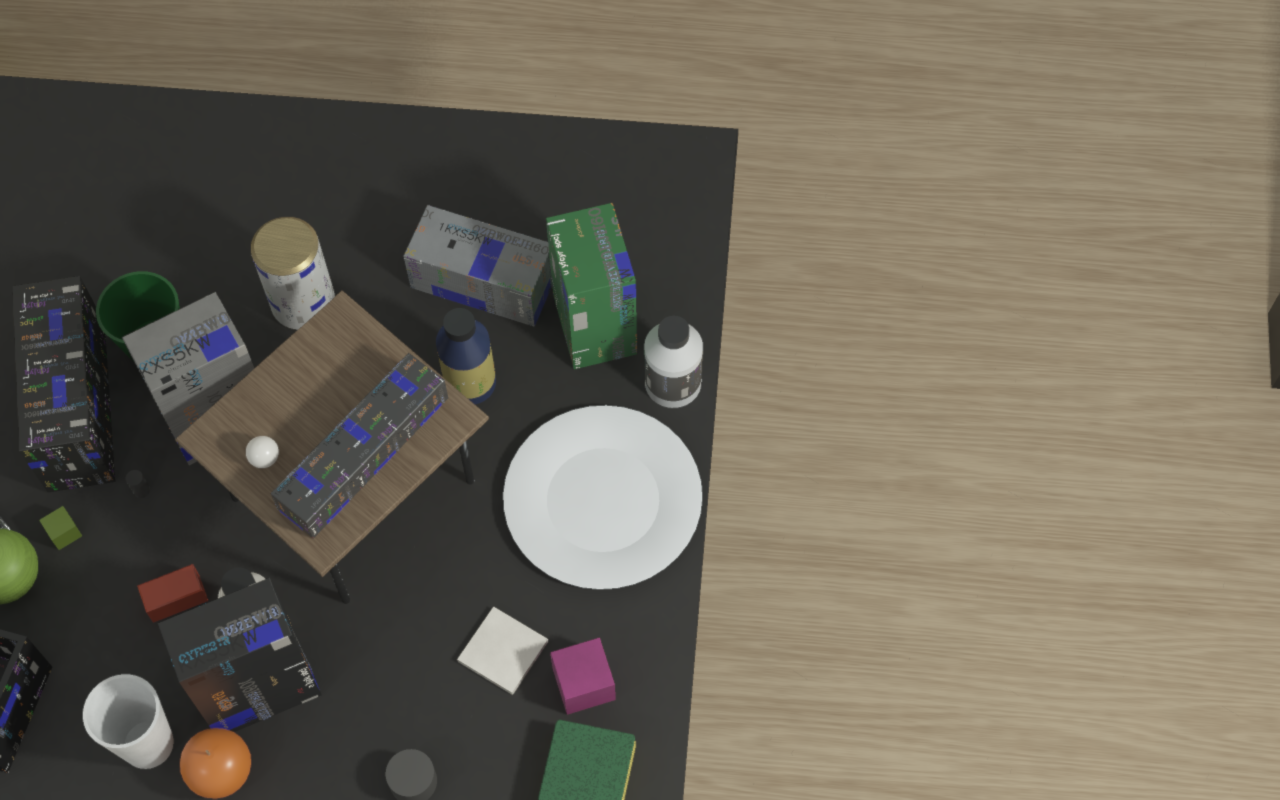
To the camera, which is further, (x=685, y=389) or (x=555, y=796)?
(x=685, y=389)

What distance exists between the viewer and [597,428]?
2015 millimetres

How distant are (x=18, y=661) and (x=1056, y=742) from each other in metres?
1.34

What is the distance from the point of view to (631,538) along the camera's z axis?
197.1 cm

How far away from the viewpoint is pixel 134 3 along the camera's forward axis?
310.2cm

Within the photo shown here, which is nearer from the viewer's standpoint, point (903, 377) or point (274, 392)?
point (274, 392)

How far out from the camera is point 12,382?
2.05 metres

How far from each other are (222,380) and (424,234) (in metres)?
0.27

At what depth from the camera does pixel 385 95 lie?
9.926 feet

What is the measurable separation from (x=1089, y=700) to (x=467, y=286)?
1.07 metres

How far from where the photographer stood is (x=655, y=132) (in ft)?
7.14

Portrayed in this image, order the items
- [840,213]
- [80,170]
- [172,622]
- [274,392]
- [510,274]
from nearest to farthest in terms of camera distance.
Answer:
1. [172,622]
2. [274,392]
3. [510,274]
4. [80,170]
5. [840,213]

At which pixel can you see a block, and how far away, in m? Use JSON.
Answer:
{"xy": [60, 528], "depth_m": 1.957}

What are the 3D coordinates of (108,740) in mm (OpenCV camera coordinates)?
(-481, 308, 1838)

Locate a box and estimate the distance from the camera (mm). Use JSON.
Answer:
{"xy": [479, 265], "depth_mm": 2031}

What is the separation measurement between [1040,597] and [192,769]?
1261 millimetres

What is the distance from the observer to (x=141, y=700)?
1853 millimetres

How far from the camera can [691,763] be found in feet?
8.47

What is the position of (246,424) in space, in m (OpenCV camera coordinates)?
(-0.362, 0.023, 1.871)
